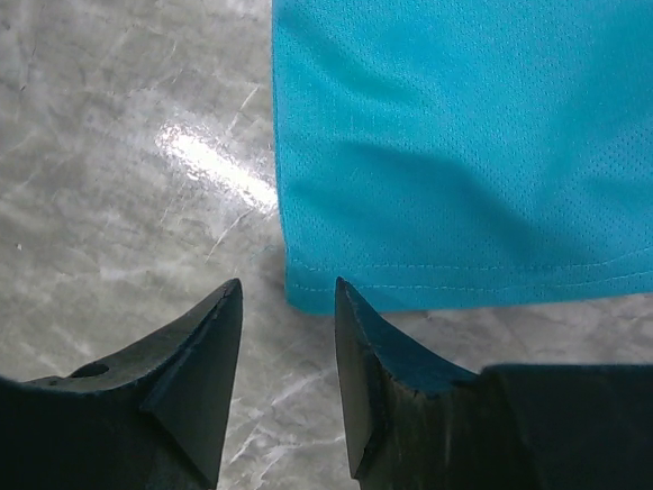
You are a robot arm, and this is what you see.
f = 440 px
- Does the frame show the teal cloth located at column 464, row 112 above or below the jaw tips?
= above
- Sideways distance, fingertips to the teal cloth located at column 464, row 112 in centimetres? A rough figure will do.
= 6 right
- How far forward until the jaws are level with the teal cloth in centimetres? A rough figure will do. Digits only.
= 4
